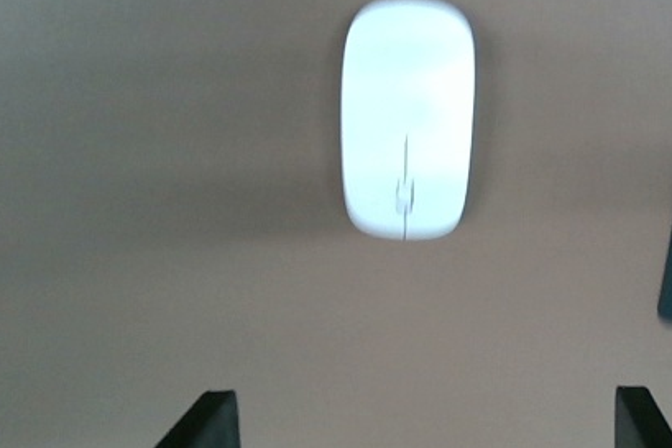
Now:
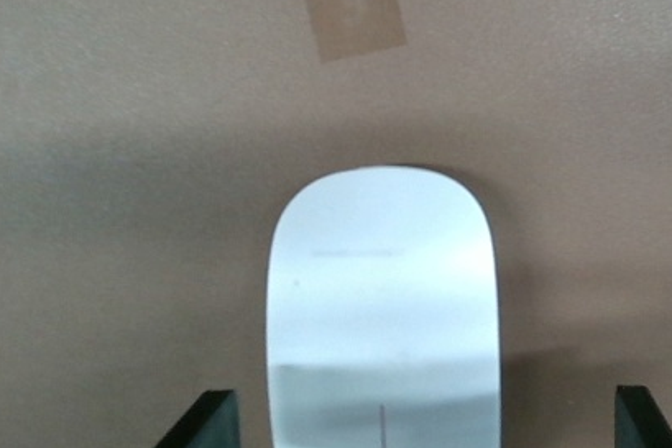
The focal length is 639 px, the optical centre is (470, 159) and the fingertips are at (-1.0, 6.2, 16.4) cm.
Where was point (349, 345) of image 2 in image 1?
[389, 103]
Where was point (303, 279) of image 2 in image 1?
[364, 64]
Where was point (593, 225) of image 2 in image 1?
[534, 48]
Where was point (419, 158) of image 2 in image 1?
out of view
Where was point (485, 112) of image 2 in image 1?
out of view
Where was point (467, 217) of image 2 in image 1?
[461, 36]
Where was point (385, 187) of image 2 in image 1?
[414, 14]
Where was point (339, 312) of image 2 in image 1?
[384, 84]
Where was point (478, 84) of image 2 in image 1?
out of view
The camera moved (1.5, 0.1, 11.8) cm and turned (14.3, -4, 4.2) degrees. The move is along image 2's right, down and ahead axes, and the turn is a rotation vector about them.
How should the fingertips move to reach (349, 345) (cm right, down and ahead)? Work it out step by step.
Match in image 1: (389, 103)
Lens distortion: small
With the camera's turn undone = (389, 103) rotated by (-14.3, 4, -4.2) degrees = (436, 268)
Disparity in x = 436 - 349 = 87 px
Pixels from centre = 436 - 470 = -34 px
Depth = (focal length * move right - pixels from centre * move ahead) / disparity = (639 * 1.5 - (-34) * 11.8) / 87 = (958.5 - (-401.2)) / 87 = 1359.7 / 87 = 15.6 cm
Right of the camera = (x - centre x) * depth / focal length = (349 - 470) * 15.6 / 639 = -3.0 cm
Down from the camera = (y - centre y) * depth / focal length = (345 - 159) * 15.6 / 639 = 4.5 cm
Offset = (right, down, depth) - fingertips = (-3.0, 4.5, 15.6) - (-1.0, 6.2, 16.4) = (-2.0, -1.7, -0.8) cm
Between the fingers? maybe
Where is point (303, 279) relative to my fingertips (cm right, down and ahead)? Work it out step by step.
Match in image 1: (364, 64)
Lens distortion: small
With the camera's turn undone = (364, 64) rotated by (-14.3, 4, -4.2) degrees = (409, 231)
Disparity in x = 409 - 303 = 106 px
Pixels from centre = 409 - 470 = -61 px
Depth = (focal length * move right - pixels from centre * move ahead) / disparity = (639 * 1.5 - (-61) * 11.8) / 106 = (958.5 - (-719.8)) / 106 = 1678.3 / 106 = 15.8 cm
Right of the camera = (x - centre x) * depth / focal length = (303 - 470) * 15.8 / 639 = -4.1 cm
Down from the camera = (y - centre y) * depth / focal length = (279 - 159) * 15.8 / 639 = 3.0 cm
Offset = (right, down, depth) - fingertips = (-4.1, 3.0, 15.8) - (-1.0, 6.2, 16.4) = (-3.1, -3.2, -0.6) cm
Between the fingers? no
